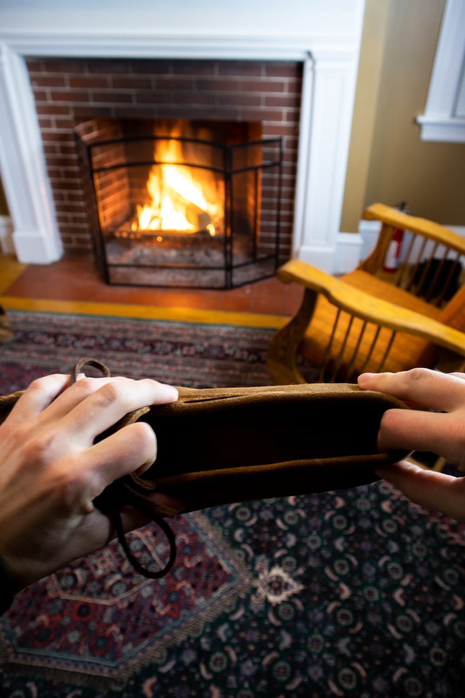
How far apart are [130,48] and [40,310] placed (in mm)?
1309

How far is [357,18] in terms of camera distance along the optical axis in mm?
2203

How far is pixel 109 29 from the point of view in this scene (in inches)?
92.7

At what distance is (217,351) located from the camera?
226 centimetres

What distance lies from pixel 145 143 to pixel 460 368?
7.49 feet

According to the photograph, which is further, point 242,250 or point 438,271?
point 242,250

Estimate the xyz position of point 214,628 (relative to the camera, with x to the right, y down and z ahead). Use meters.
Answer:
(-0.05, 0.69, 1.28)

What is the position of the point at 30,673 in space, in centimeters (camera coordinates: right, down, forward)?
(-47, 75, 120)

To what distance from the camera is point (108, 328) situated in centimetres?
241

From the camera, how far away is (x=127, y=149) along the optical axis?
304 centimetres

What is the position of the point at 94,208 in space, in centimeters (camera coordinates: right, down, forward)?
(-69, -71, 260)

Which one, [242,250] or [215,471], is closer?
[215,471]

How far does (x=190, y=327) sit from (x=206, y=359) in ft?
0.90

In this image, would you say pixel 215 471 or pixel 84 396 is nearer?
pixel 84 396

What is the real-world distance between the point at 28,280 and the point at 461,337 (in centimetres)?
230

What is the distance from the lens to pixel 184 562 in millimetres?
1427

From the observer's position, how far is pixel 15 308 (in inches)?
101

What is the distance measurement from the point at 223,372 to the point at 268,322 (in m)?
0.47

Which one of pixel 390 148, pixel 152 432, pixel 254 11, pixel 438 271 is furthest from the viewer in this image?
pixel 390 148

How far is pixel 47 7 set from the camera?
234cm

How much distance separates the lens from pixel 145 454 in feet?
1.60

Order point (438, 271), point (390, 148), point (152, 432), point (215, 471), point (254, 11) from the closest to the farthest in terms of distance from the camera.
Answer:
point (152, 432) < point (215, 471) < point (438, 271) < point (254, 11) < point (390, 148)

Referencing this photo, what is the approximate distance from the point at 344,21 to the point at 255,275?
4.09 feet
